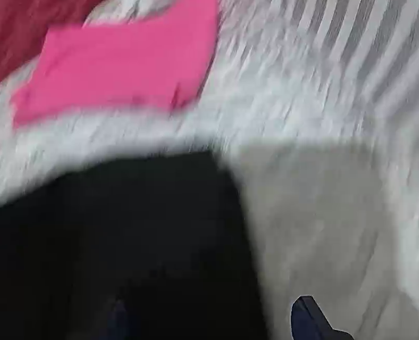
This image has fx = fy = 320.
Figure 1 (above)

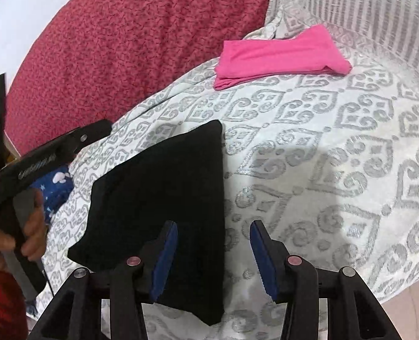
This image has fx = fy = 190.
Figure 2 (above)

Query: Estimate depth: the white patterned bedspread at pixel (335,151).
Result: Maybe 17.4cm.
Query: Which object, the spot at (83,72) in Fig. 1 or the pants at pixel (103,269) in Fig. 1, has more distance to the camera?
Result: The spot at (83,72) in Fig. 1 is further.
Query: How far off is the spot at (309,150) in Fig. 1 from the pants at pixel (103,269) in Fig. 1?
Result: The distance is about 17.1cm.
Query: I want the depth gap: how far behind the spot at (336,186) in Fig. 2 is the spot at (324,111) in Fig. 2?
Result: Close to 6.3cm.
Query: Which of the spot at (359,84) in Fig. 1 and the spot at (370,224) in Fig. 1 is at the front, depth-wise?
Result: That's the spot at (370,224) in Fig. 1.
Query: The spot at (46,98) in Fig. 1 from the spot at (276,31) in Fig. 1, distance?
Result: Just about 31.6cm.
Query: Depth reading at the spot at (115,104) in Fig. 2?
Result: The spot at (115,104) in Fig. 2 sits about 51.5cm away.
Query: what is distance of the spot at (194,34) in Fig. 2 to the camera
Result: The depth is 41.5cm.
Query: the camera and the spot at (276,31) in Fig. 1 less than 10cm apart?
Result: no
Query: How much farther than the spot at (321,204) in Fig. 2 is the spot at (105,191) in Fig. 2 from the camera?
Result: Approximately 14.9cm.
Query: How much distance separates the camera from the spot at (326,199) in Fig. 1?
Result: 18.9cm from the camera.
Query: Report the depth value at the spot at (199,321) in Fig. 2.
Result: 13.8cm from the camera.
